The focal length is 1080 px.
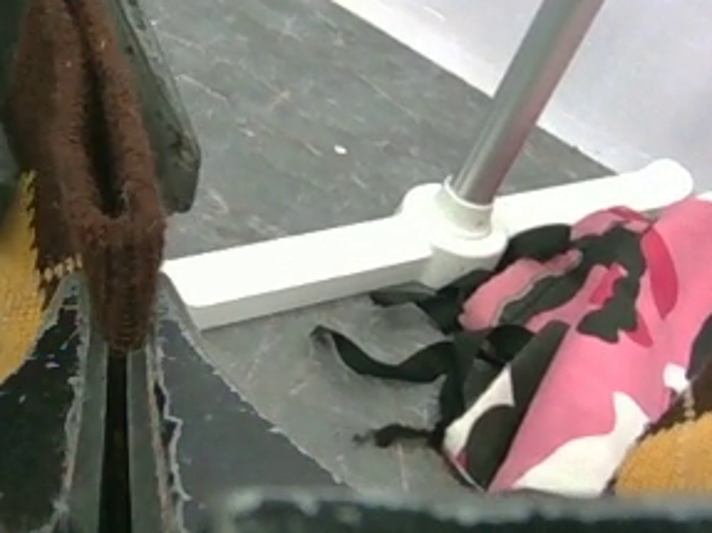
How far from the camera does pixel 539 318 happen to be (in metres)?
0.559

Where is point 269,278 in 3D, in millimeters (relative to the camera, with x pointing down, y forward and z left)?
(6, 507, 42)

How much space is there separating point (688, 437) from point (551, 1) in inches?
10.91

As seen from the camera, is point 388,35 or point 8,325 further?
point 388,35

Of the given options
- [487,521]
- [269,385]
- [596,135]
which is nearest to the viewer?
[487,521]

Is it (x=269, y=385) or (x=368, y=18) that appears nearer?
(x=269, y=385)

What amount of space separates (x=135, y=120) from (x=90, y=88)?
1.1 cm

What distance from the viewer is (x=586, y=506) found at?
36 millimetres

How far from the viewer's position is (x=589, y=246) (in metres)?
0.596

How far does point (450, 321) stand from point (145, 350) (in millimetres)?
443

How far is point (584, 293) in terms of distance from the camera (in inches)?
21.64

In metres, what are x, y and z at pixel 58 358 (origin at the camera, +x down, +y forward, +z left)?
(0.009, 0.106, 0.030)

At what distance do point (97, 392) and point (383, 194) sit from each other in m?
0.532

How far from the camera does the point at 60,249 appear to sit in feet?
0.470

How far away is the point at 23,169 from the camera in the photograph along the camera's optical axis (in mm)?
151

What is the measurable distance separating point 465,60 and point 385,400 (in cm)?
34.1

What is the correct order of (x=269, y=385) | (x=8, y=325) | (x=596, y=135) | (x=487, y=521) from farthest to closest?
(x=596, y=135) > (x=269, y=385) > (x=8, y=325) > (x=487, y=521)

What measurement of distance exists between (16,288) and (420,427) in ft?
1.168

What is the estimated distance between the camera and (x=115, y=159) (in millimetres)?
117

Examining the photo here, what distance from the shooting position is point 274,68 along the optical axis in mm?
692

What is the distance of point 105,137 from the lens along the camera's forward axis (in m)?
0.123

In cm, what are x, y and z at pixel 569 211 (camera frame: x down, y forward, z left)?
(-3.1, 62.4, -11.3)
